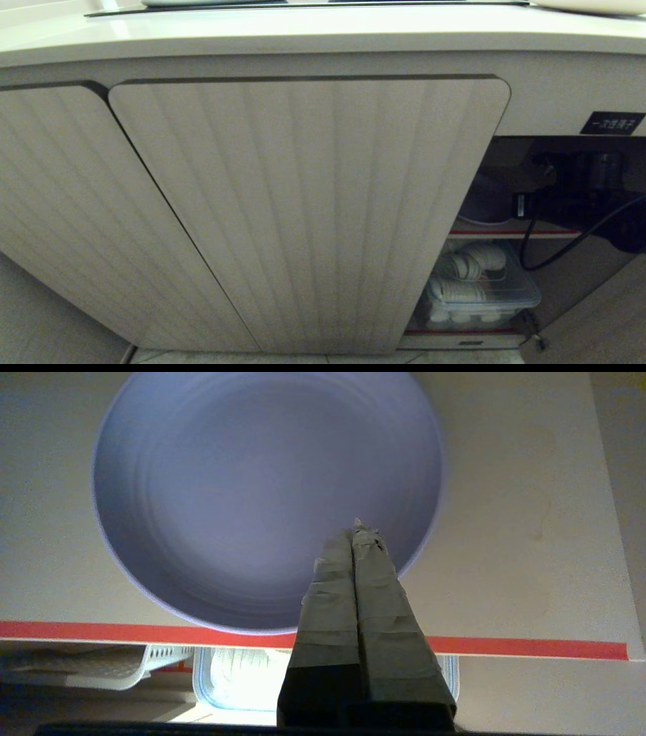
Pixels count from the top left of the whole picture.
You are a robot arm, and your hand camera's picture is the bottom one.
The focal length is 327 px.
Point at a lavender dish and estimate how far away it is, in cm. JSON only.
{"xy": [262, 498], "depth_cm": 20.9}
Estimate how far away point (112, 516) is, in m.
0.180
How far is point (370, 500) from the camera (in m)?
0.208
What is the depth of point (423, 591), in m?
0.197
